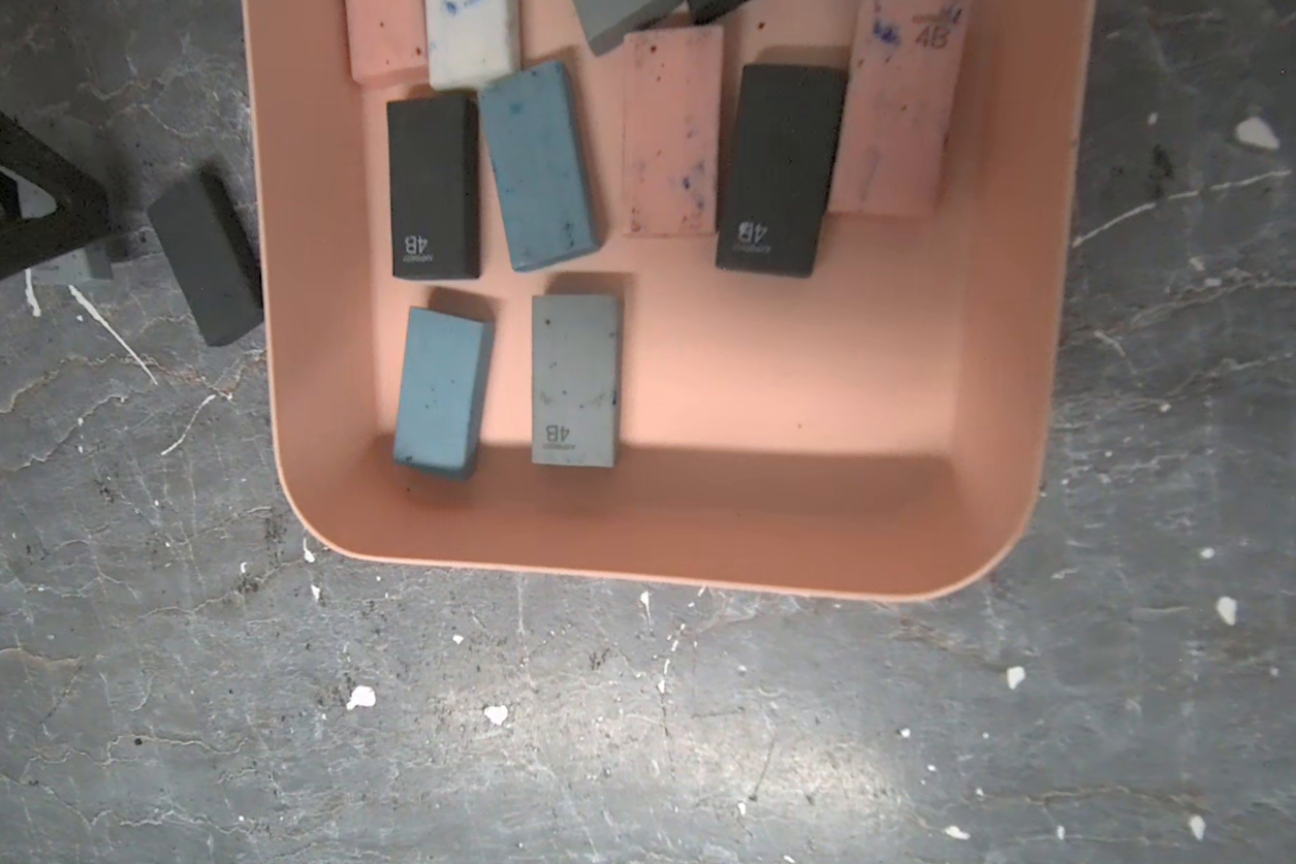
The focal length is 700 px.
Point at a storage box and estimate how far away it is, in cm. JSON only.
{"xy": [822, 417], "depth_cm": 19.4}
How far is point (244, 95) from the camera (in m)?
0.22
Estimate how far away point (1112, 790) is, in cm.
19.4
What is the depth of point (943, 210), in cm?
17.7
